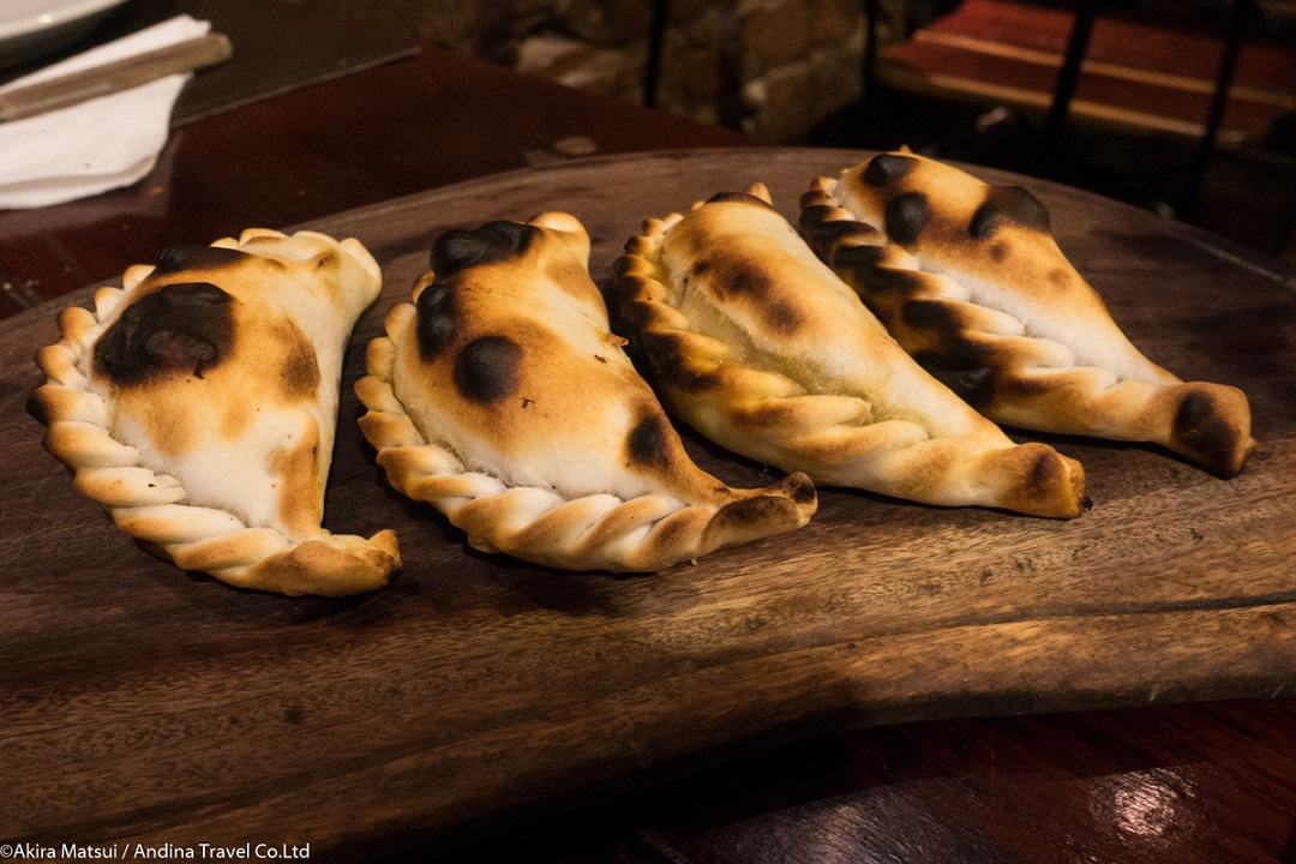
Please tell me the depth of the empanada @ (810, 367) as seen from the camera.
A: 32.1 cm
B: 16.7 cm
A
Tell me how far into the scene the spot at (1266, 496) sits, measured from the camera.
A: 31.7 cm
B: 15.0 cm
A
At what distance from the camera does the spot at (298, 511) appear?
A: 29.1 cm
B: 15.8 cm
A
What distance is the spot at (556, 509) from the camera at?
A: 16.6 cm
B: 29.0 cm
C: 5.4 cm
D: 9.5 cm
B
